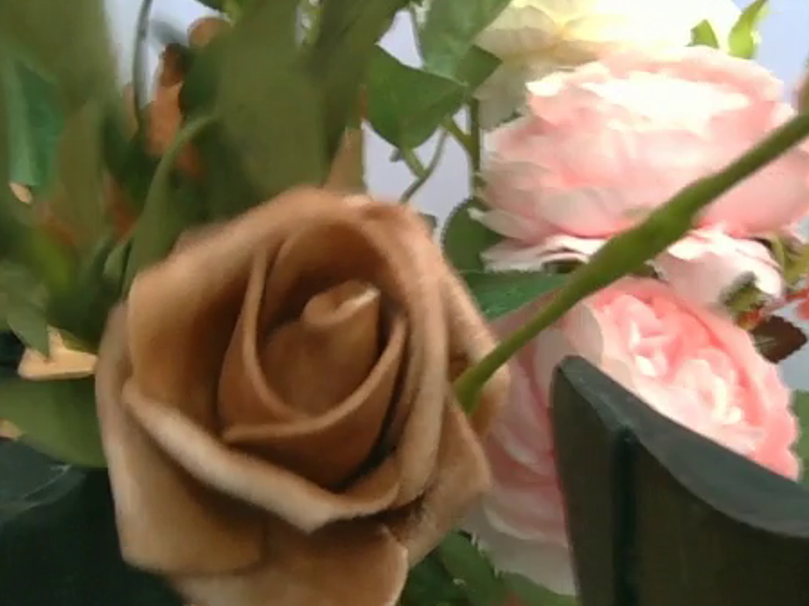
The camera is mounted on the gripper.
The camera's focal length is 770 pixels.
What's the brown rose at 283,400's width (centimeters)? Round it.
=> Maybe 5 cm.
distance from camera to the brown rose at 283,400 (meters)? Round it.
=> The camera is 0.09 m from the brown rose at 283,400.
